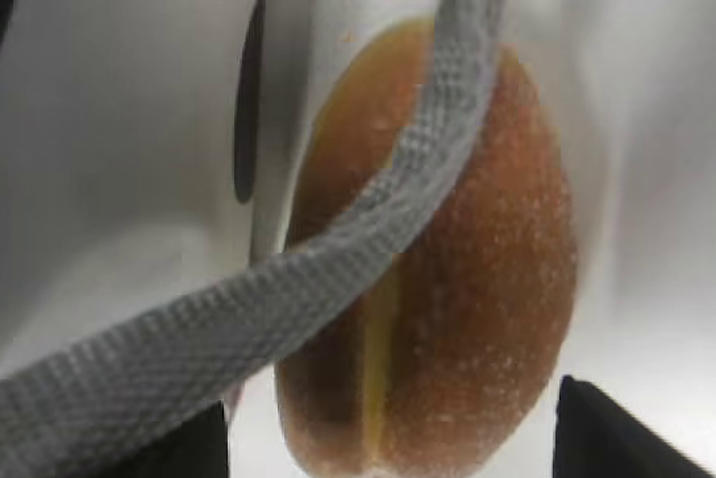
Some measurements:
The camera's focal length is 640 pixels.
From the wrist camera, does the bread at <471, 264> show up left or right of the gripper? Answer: Right
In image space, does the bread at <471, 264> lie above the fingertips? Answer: Yes
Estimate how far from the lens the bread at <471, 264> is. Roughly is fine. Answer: About 5 inches
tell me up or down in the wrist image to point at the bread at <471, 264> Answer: Up
